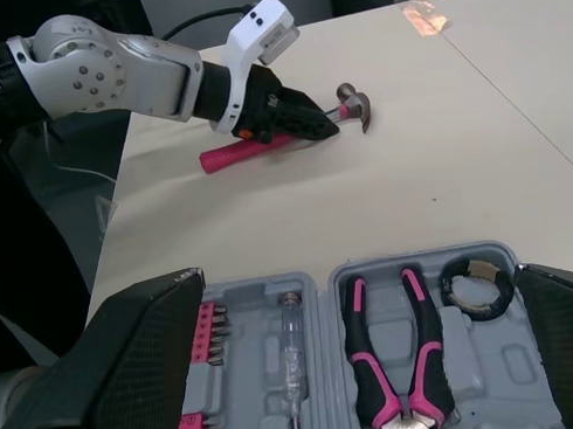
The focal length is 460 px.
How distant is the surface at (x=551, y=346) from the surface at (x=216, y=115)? 352 millimetres
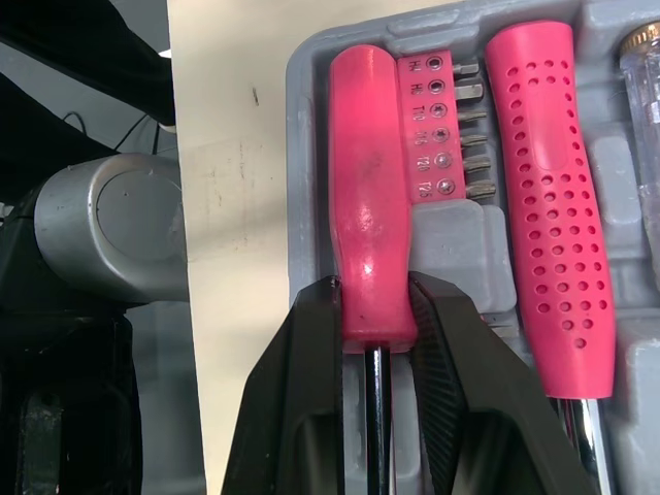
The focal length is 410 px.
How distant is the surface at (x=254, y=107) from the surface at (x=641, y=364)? 149 millimetres
